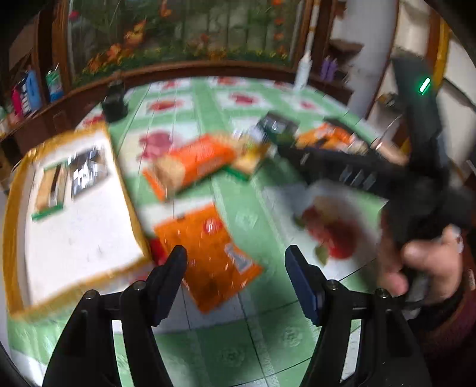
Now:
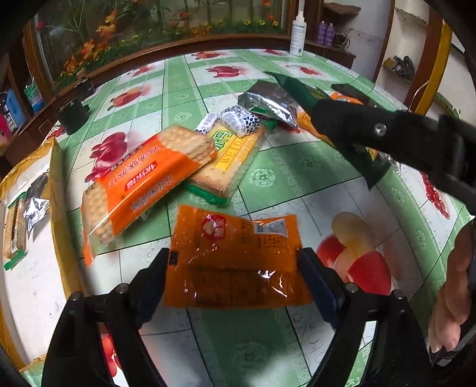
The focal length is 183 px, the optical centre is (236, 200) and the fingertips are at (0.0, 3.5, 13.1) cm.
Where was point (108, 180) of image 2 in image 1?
[177, 154]
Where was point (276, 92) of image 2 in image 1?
[282, 120]
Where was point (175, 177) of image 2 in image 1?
[223, 159]
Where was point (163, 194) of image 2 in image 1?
[214, 169]
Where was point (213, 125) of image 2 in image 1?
[241, 136]
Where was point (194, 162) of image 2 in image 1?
[234, 154]
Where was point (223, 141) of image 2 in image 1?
[249, 146]
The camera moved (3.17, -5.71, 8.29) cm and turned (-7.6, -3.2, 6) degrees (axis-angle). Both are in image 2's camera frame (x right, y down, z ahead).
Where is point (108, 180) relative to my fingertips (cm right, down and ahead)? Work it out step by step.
In image 1: (177, 154)
Lens distortion: too large to triangulate
Depth by eye ≈ 11.1 cm
Right of the camera ≈ -9.5 cm
Down from the camera ≈ -1.4 cm
Offset = (right, down, depth) - fingertips = (-9.5, -1.4, 11.1) - (0.0, 3.5, 13.1) = (-9.5, -4.9, -2.0) cm
Is that point where the fingertips would close? no
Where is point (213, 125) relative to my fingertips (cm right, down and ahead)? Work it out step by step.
In image 1: (241, 136)
Lens distortion: too large to triangulate
Depth by eye ≈ 16.8 cm
Right of the camera ≈ -2.2 cm
Down from the camera ≈ -7.3 cm
Offset = (right, down, depth) - fingertips = (-2.2, -7.3, 16.8) - (0.0, 3.5, 13.1) = (-2.2, -10.8, 3.7) cm
Is that point where the fingertips would close? no
